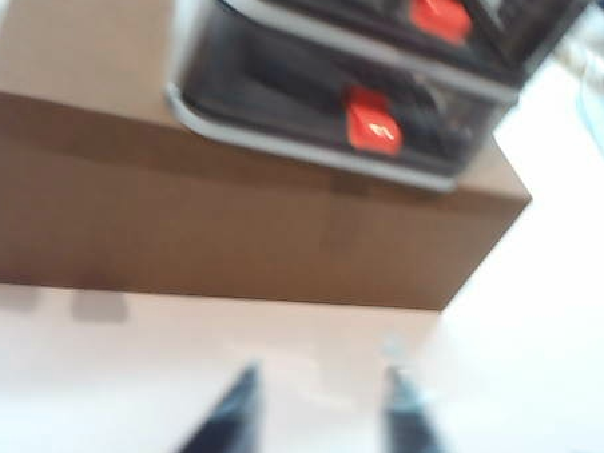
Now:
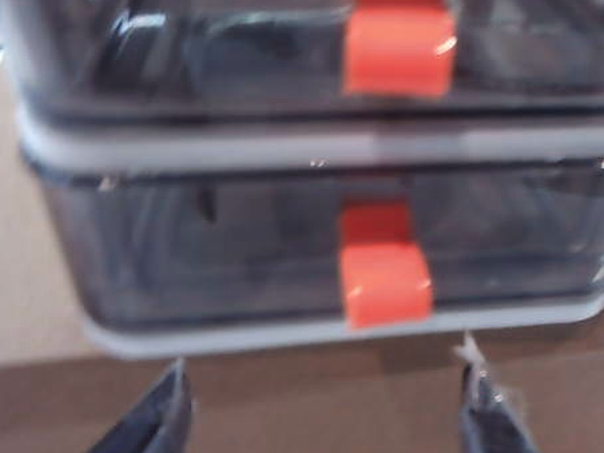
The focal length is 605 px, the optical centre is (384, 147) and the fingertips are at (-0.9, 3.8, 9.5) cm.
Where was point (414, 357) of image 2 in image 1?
[350, 186]
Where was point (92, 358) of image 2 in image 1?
[181, 129]
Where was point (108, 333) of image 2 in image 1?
[194, 116]
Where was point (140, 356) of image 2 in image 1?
[211, 137]
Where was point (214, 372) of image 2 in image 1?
[243, 160]
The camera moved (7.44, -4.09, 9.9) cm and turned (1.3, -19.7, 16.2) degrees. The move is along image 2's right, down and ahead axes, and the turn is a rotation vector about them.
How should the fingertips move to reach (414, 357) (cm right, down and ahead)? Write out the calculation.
In image 1: (350, 186)
Lens distortion: small
Corrected for the turn = (350, 186) rotated by (-1.3, 19.7, -16.2) degrees = (575, 180)
Disparity in y = 180 − 357 = -177 px
Pixels from centre = 180 − 147 = 33 px
Depth = (focal length × move down − pixels from centre × move ahead) ÷ disparity = (605 × (-4.09) − 33 × 9.9) ÷ (-177) = (-2474.45 − 326.7) ÷ (-177) = -2801.15 ÷ (-177) = 15.8 cm
Right of the camera = (x − centre x) × depth ÷ focal length = (414 − 384) × 15.8 ÷ 605 = 0.8 cm
Down from the camera = (y − centre y) × depth ÷ focal length = (357 − 147) × 15.8 ÷ 605 = 5.5 cm
From the fingertips = (right, down, depth) − fingertips = (0.8, 5.5, 15.8) − (-0.9, 3.8, 9.5) = (1.7, 1.7, 6.3) cm
Between the fingers? no
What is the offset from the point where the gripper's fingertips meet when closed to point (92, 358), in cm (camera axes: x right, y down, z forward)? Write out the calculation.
In image 1: (181, 129)
Lens distortion: small
Corrected for the turn = (181, 129) rotated by (-1.3, 19.7, -16.2) degrees = (398, 169)
Disparity in x = 398 − 92 = 306 px
Pixels from centre = 398 − 384 = 14 px
Depth = (focal length × move right − pixels from centre × move ahead) ÷ disparity = (605 × 7.44 − 14 × 9.9) ÷ 306 = (4501.2 − 138.6) ÷ 306 = 4362.6 ÷ 306 = 14.3 cm
Right of the camera = (x − centre x) × depth ÷ focal length = (92 − 384) × 14.3 ÷ 605 = -6.9 cm
Down from the camera = (y − centre y) × depth ÷ focal length = (358 − 147) × 14.3 ÷ 605 = 5.0 cm
From the fingertips = (right, down, depth) − fingertips = (-6.9, 5.0, 14.3) − (-0.9, 3.8, 9.5) = (-6.0, 1.2, 4.8) cm
Between the fingers? no
